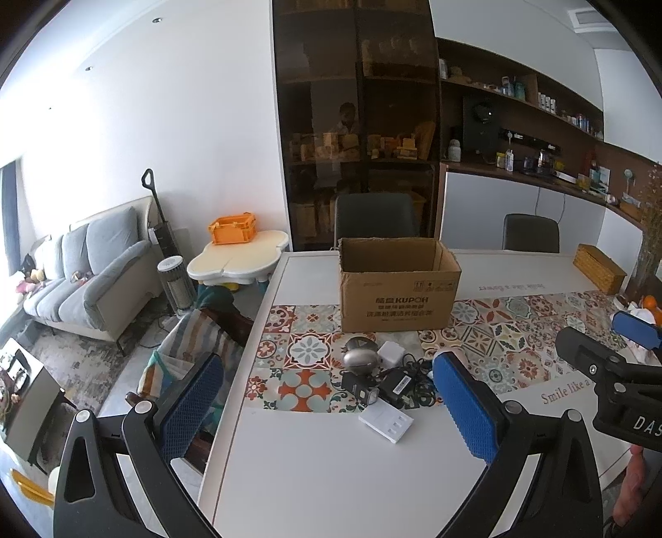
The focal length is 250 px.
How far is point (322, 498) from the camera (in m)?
0.25
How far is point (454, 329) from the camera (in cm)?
50.2
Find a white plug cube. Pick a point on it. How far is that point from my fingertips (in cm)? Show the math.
Where the fingertips would meet: at (328, 347), depth ≈ 13.1 cm
White plug cube: at (392, 354), depth ≈ 43.0 cm
Forward = object depth - fingertip depth = 43.0 - 13.1 = 29.9 cm
Right of the fingertips ≈ 11.3 cm
Down from the fingertips ≈ 9.4 cm
Total distance = sqrt(forward^2 + right^2 + down^2) = sqrt(29.9^2 + 11.3^2 + 9.4^2) = 33.3 cm
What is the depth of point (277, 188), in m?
1.60
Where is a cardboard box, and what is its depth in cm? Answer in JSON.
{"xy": [396, 284], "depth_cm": 44.1}
